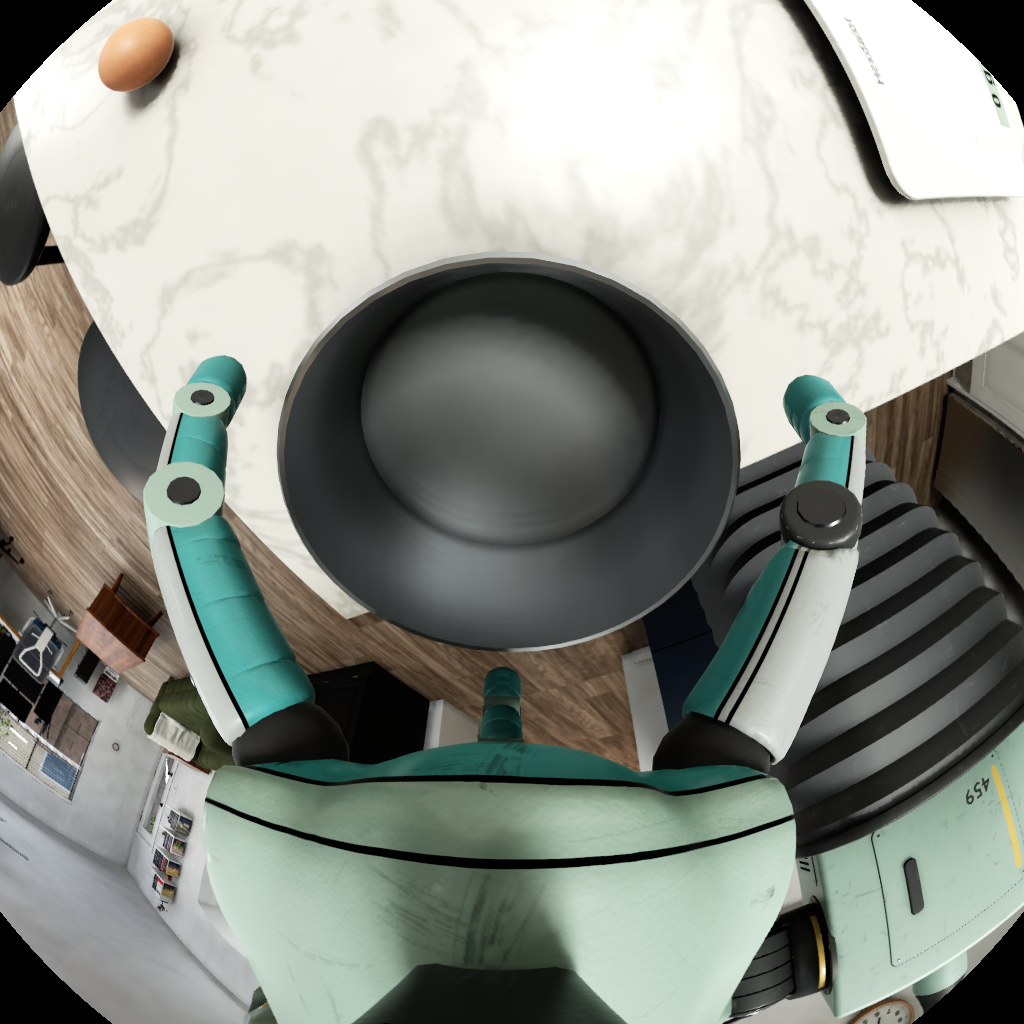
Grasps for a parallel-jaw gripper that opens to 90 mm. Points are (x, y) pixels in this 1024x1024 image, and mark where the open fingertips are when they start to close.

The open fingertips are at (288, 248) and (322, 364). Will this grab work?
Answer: No

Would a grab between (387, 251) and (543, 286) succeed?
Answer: No

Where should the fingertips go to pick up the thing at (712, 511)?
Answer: [[527, 191], [552, 338]]

